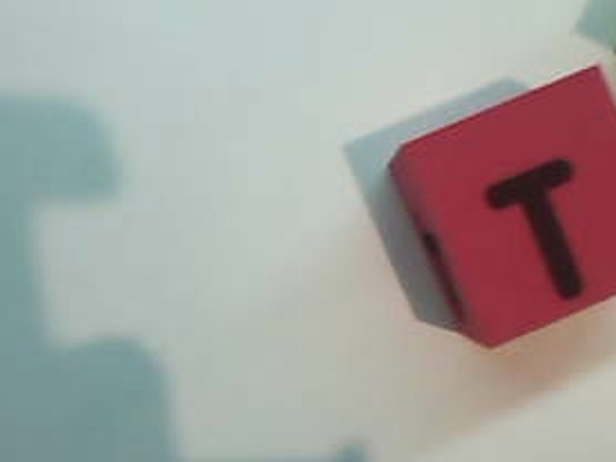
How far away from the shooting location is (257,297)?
27.7cm

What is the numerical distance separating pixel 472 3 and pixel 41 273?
0.454 ft

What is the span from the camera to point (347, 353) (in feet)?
0.905

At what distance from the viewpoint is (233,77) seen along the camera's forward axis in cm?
27.9

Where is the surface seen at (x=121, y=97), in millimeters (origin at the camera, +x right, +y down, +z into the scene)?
(-50, -36, 280)

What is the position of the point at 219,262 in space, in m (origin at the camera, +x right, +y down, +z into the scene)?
(-0.024, 0.008, 0.277)

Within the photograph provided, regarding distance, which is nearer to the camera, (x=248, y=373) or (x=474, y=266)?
(x=474, y=266)

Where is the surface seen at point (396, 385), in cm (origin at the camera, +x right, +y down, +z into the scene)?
(2.4, 4.2, 27.5)

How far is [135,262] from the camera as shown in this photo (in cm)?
27.8

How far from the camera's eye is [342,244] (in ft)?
0.908

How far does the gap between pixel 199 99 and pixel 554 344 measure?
0.388 ft

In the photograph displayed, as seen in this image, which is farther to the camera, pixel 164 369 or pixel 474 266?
pixel 164 369

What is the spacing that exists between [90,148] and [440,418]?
0.120m

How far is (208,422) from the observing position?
0.906 ft

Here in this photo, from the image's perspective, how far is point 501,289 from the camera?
22.6 cm

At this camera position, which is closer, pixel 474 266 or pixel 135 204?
pixel 474 266

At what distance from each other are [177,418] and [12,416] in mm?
43

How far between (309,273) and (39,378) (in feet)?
0.252

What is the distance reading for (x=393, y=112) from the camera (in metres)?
0.278

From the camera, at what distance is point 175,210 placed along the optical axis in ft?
0.913
